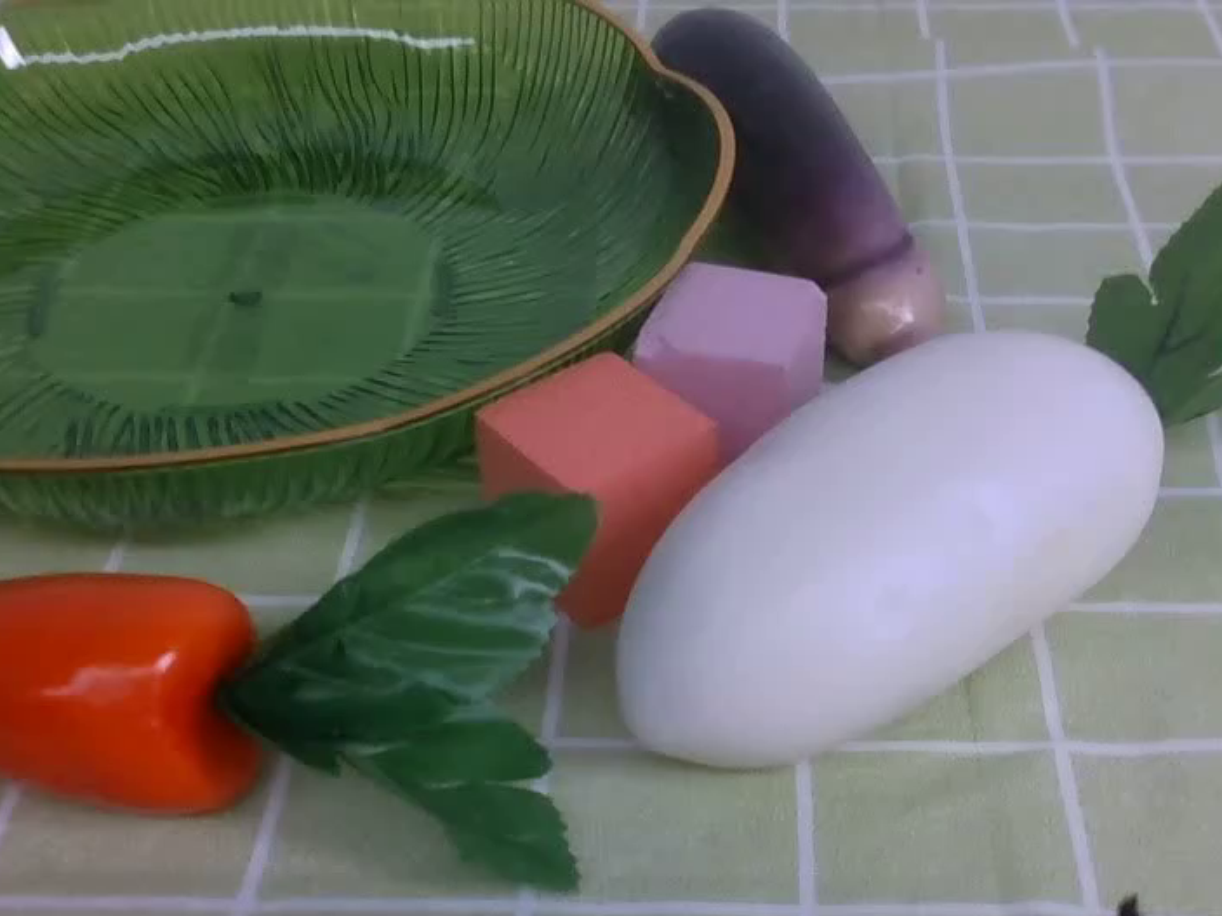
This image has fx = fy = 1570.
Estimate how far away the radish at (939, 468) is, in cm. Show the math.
Physical size: about 5.8 cm
Edge pixels: (877, 363), (1034, 626)
Size in pixels = sqrt((1034 - 877)^2 + (626 - 363)^2) = 306 px
Depth = focal length * physical size / size in pixels = 1570 * 5.8 / 306 = 29.8 cm
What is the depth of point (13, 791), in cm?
29.1
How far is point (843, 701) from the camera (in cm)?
27.1
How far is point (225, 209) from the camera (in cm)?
44.5
